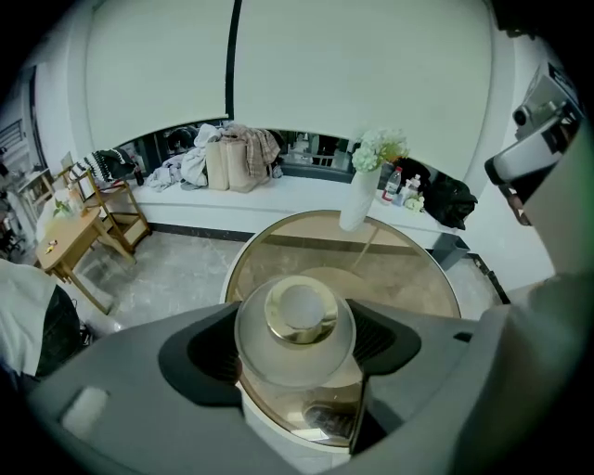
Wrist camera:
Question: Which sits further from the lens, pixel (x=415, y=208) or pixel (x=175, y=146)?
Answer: Pixel (x=175, y=146).

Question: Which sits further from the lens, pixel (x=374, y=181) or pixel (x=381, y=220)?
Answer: Pixel (x=381, y=220).

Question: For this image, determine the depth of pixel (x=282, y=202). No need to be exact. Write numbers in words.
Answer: Seventy-four centimetres.

